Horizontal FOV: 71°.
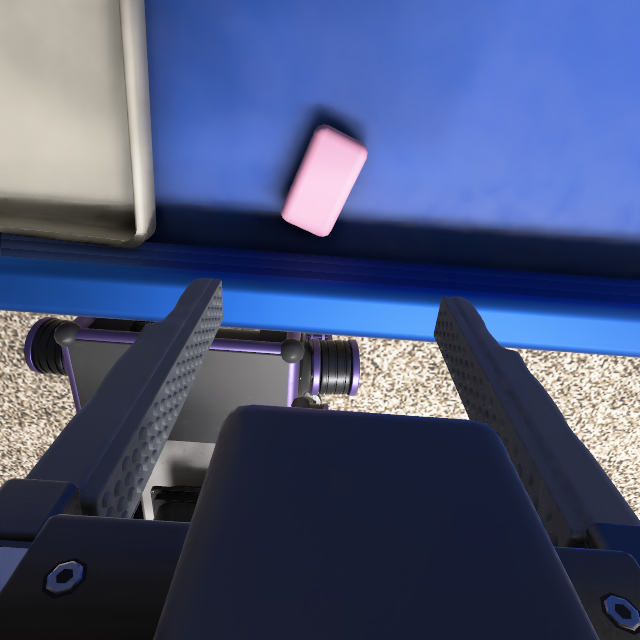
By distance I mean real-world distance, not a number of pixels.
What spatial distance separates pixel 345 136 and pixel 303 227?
0.048 m

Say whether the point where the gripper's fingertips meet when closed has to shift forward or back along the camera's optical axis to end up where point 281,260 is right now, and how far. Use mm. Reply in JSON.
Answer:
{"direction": "forward", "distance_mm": 70}

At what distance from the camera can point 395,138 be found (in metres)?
0.224

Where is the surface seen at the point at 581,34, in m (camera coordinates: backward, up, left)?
(-0.203, 0.130, -0.119)

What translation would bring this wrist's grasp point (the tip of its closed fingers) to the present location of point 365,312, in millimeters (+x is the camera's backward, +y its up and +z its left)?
(-51, -1, -18)

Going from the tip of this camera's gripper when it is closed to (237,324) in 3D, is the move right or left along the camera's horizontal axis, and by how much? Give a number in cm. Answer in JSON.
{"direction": "left", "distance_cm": 4.6}

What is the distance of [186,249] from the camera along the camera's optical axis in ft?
0.797

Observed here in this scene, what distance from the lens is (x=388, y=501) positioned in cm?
3.9

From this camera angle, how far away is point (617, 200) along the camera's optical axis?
236 millimetres

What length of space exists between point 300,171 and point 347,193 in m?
0.025

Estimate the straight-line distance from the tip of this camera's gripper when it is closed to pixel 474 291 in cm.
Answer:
9.0

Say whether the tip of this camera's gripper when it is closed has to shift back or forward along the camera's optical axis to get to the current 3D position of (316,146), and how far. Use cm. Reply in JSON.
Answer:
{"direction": "forward", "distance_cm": 4.1}

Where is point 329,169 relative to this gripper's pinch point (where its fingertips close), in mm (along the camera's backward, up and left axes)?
(-46, 68, -1)

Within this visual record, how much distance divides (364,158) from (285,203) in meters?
0.044

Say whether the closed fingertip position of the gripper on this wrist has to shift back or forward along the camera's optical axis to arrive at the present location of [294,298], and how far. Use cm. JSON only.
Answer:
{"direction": "forward", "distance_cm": 4.8}

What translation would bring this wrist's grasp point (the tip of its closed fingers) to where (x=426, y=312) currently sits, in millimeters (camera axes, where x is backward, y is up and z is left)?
(-50, -1, -48)

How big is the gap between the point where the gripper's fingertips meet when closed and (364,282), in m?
0.056

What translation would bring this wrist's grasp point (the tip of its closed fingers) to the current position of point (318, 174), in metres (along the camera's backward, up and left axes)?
(-0.047, 0.066, 0.005)

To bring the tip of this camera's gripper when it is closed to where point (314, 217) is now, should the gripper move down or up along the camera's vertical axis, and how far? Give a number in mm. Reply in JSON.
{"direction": "up", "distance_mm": 47}

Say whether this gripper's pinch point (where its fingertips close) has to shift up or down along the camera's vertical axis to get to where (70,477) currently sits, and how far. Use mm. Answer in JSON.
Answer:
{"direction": "down", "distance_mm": 32}
